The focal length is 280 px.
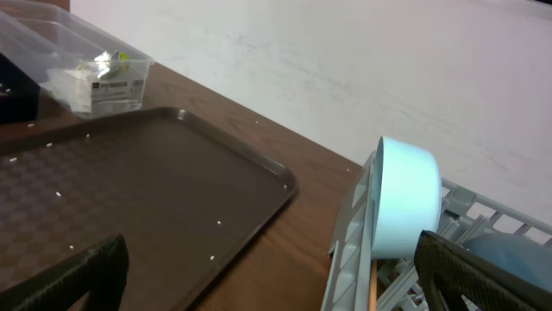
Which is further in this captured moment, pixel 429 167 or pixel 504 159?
pixel 504 159

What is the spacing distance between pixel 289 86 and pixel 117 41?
0.353m

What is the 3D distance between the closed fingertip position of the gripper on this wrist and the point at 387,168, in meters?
0.167

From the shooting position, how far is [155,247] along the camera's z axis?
0.929 feet

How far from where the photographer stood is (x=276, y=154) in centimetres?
54.3

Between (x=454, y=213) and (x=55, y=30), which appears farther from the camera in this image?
(x=55, y=30)

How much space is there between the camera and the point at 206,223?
33.2cm

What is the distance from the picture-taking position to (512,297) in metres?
0.057

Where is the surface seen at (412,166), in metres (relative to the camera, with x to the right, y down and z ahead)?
(0.115, 0.010, 0.231)

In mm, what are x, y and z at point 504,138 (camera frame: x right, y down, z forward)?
(411, -27, 492)

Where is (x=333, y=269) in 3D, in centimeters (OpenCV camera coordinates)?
(6.1, 11.8, 28.5)

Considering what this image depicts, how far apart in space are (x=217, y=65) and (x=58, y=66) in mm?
356

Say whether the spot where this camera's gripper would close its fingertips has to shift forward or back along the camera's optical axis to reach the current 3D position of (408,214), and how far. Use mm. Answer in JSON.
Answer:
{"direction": "forward", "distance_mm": 124}

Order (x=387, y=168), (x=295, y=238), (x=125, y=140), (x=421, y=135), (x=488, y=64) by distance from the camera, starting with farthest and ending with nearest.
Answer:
(x=421, y=135) > (x=488, y=64) > (x=125, y=140) > (x=295, y=238) > (x=387, y=168)

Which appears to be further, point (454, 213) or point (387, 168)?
point (454, 213)

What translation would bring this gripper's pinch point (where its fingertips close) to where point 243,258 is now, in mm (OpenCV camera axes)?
(-33, 81, 216)

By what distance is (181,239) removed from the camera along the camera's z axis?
0.302 metres

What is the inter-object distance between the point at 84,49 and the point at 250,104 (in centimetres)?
36.1

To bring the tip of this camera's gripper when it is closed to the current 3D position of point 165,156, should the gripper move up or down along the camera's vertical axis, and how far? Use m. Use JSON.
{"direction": "up", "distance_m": 0.031}

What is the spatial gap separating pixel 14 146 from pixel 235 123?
35.7cm

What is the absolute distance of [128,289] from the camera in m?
0.087

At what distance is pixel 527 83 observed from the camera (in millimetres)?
458

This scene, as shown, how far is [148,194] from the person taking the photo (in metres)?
0.343

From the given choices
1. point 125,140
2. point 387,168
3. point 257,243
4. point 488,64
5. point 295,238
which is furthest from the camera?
point 488,64

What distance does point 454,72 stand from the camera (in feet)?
1.627

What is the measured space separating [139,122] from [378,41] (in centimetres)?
46.2

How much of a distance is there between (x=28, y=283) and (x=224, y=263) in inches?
9.63
